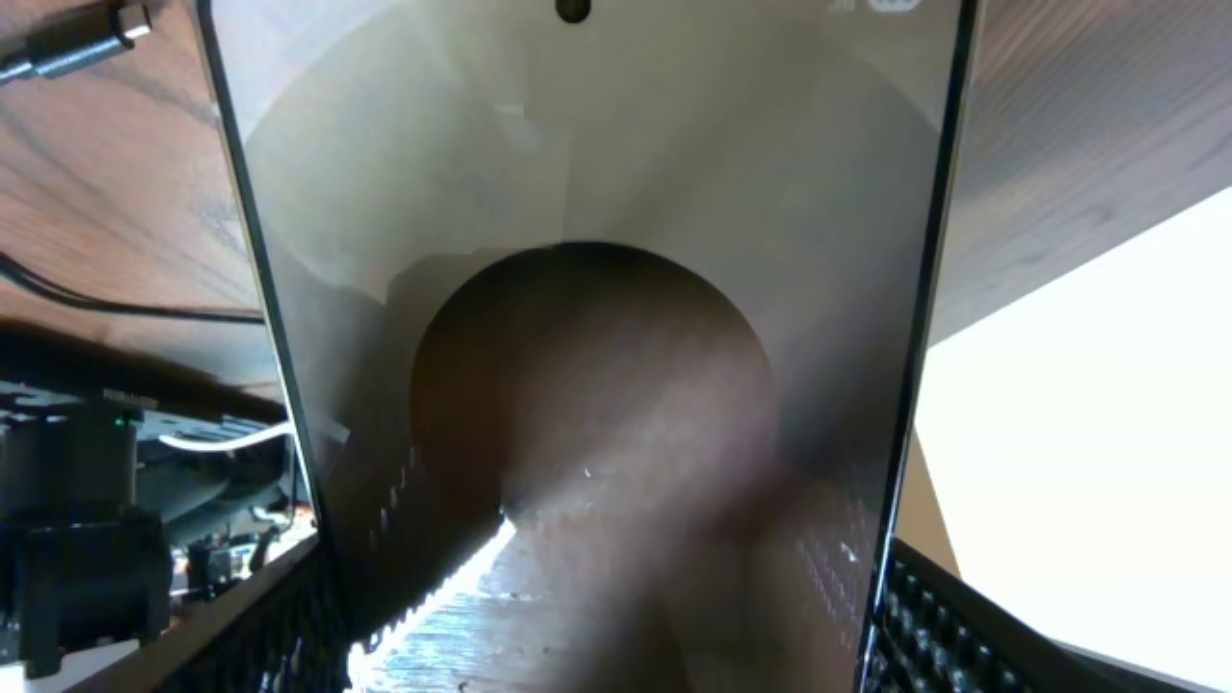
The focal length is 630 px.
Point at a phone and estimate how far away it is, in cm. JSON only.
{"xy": [566, 145], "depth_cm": 7.0}
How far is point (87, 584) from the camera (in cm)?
33.9
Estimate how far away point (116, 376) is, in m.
0.396
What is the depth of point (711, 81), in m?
0.067
